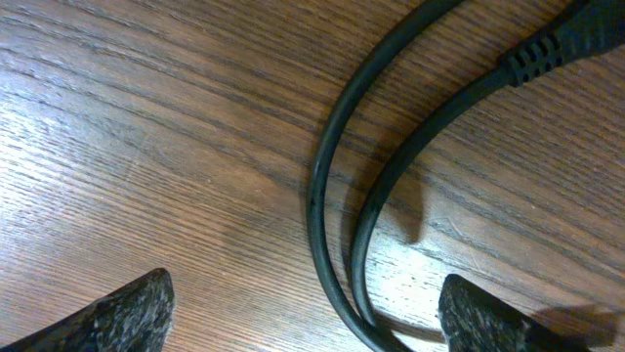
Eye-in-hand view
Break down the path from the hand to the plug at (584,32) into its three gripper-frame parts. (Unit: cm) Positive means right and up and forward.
6.8, 7.0, 1.4

